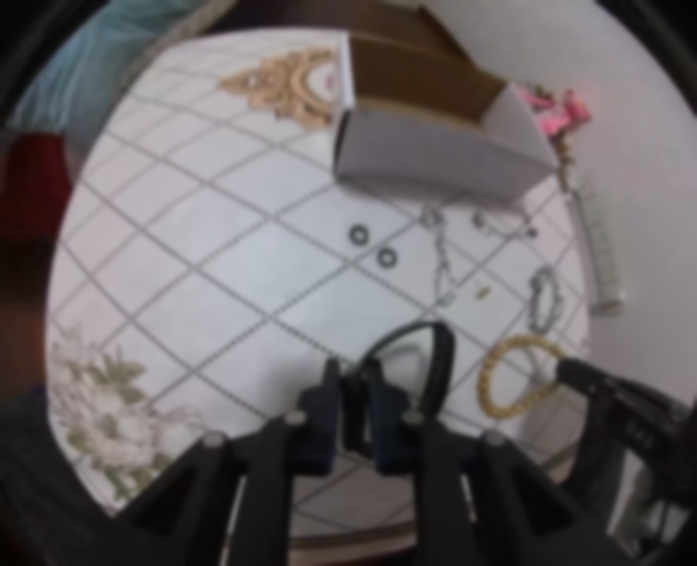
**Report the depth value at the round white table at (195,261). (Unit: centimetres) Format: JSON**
{"estimate_cm": 16.0}

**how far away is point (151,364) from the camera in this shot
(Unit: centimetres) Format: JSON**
{"estimate_cm": 14.1}

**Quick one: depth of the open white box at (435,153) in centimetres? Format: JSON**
{"estimate_cm": 16.1}

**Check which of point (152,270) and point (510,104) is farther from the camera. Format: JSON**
{"estimate": "point (510,104)"}

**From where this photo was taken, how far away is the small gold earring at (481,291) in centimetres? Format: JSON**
{"estimate_cm": 19.6}

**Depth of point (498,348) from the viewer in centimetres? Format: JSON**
{"estimate_cm": 18.8}

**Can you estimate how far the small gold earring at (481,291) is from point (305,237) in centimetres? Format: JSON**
{"estimate_cm": 14.1}

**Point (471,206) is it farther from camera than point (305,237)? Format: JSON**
{"estimate": true}

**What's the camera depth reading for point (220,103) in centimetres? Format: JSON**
{"estimate_cm": 18.5}

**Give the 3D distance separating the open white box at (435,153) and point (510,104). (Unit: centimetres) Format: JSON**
{"estimate_cm": 14.4}

